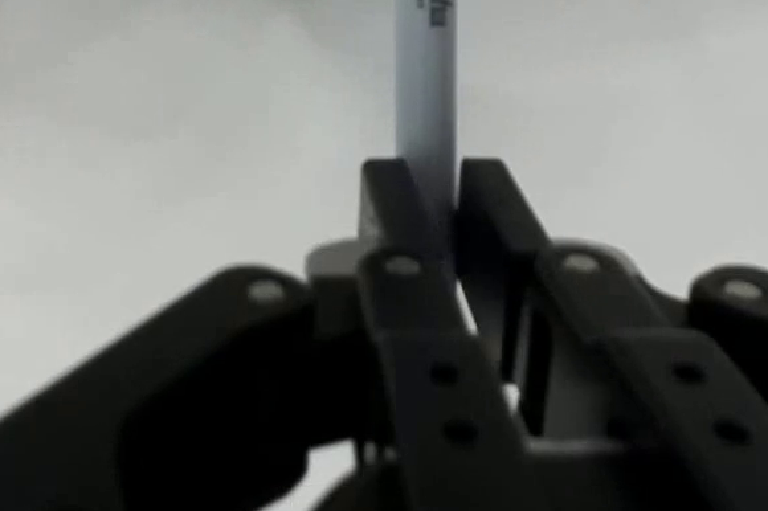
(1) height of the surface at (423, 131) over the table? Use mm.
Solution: 117
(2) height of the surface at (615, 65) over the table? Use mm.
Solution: 0
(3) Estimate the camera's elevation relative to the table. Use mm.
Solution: 255
